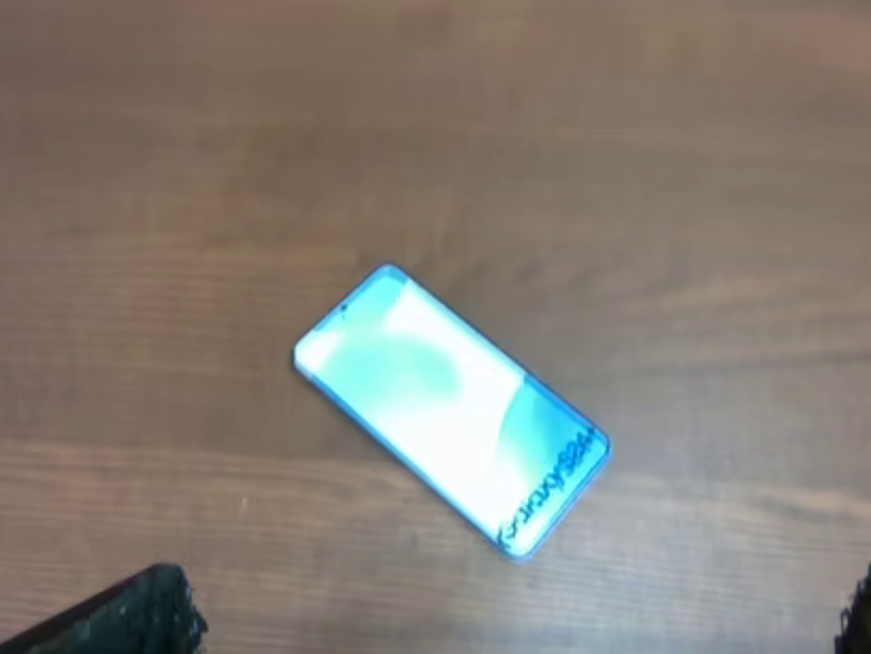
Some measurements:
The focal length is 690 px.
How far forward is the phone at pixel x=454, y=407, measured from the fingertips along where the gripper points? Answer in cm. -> Approximately 23.3 centimeters
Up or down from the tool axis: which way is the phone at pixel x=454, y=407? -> Down
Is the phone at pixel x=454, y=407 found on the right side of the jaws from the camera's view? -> No
